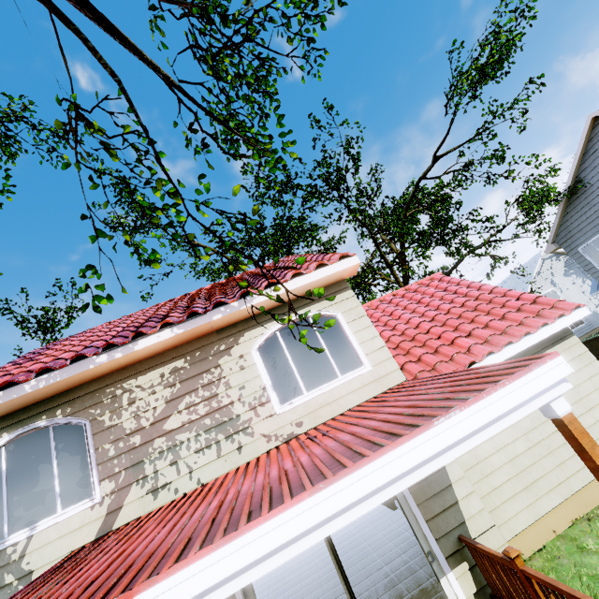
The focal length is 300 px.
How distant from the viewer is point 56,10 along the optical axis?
254 cm

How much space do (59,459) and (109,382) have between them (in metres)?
1.36

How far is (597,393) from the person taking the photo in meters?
6.87

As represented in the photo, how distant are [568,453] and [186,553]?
25.5 ft

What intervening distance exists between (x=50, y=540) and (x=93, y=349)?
2.87 meters

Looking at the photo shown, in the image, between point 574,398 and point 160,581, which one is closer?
point 160,581

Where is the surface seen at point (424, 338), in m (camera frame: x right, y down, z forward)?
(3.26, 1.01, 7.80)

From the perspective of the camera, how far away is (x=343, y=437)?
3482 mm

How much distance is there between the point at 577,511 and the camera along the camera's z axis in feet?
19.2

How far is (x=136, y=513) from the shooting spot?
184 inches

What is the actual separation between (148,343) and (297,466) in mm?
3700

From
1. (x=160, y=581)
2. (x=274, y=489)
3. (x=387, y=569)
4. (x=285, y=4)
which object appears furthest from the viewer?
(x=387, y=569)

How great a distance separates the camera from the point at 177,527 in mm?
3020

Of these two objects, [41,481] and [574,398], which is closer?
[41,481]

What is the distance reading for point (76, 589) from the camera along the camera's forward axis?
2549mm

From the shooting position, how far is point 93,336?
23.5ft

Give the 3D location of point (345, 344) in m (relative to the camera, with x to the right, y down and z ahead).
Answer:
(0.94, 0.92, 6.09)

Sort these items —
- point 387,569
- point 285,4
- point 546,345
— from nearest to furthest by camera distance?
point 285,4 → point 387,569 → point 546,345

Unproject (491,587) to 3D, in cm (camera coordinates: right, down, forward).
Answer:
(279, 417, 434)

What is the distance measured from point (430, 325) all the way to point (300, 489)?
6.97 m

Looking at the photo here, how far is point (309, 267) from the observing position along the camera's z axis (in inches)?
256

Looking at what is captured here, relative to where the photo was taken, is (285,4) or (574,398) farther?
(574,398)

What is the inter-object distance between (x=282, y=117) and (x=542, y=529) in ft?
28.4
